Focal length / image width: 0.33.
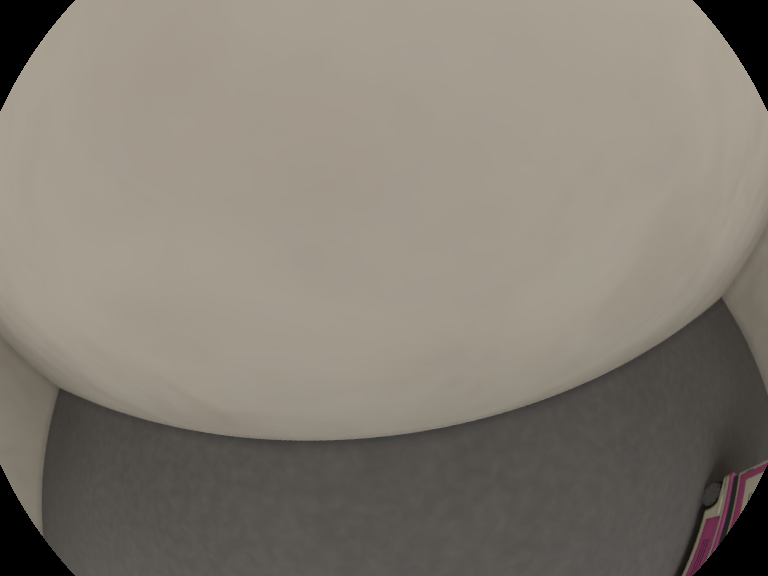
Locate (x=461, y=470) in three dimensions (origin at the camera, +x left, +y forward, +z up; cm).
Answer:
(-19.8, 51.3, -46.6)

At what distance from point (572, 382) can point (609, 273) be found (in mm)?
525

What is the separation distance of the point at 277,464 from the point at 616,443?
3.354 feet

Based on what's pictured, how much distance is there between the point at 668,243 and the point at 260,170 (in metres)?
0.420

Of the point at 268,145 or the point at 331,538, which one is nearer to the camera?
the point at 268,145

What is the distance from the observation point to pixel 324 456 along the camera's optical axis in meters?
0.564

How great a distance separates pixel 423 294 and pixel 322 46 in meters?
0.163

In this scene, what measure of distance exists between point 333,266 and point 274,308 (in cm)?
6.2

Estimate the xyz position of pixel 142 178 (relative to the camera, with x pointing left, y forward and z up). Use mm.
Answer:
(135, 87, 61)

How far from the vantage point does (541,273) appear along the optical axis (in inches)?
7.14

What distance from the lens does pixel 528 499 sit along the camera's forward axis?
42.1 centimetres

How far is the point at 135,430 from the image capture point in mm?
541

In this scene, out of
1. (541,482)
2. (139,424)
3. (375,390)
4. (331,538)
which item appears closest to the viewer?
(375,390)

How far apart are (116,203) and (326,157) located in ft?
0.472

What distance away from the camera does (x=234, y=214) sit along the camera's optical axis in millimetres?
118

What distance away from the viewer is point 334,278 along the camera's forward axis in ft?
0.533

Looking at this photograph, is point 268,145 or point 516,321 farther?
point 516,321

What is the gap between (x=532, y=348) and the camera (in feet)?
0.952

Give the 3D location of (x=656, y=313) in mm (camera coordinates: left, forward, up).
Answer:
(-604, 329, -57)

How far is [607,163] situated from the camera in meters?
0.108

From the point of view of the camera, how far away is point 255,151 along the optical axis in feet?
0.316

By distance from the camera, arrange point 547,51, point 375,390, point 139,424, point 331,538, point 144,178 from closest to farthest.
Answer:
point 547,51 < point 144,178 < point 375,390 < point 331,538 < point 139,424

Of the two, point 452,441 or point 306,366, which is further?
point 452,441
